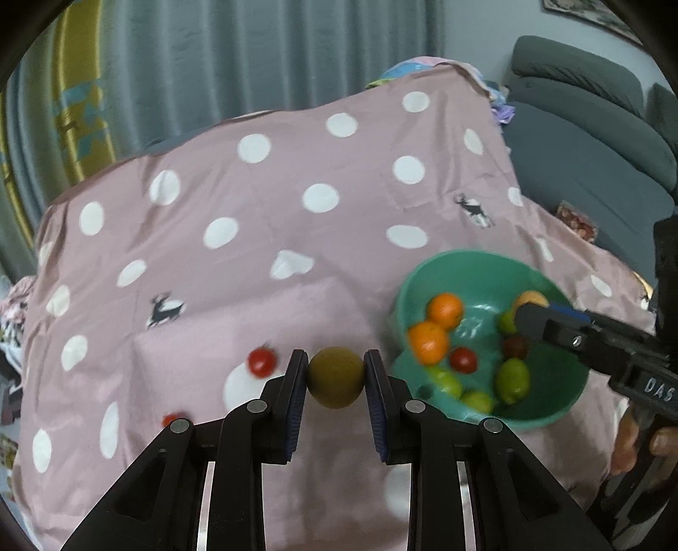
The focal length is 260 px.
> Judge whether the spot at (464, 209) lies more than 1100 mm away from the camera. Reply YES or NO.
NO
> Quick sanity check: the spot at (285, 148) more than 810 mm out from the camera? Reply YES or NO.
NO
> Answer this for the image: the spot at (415, 330) closer to the camera than the spot at (430, 136)? Reply YES or NO.
YES
> I'm trying to tell which is farther from the camera, the spot at (512, 462) or the spot at (516, 164).
The spot at (516, 164)
> If I drew a straight line from the spot at (430, 136) to the spot at (285, 148), how long would it be (mm)?
324 mm
> How far into the scene is the spot at (248, 183), counting from the camera (mm)?
467 mm
> How far is the spot at (415, 330) away from the spot at (248, 183) (mm)?
418 mm
> what is distance between the spot at (516, 164) and the spot at (512, 462)
(Unit: mm)
747 mm
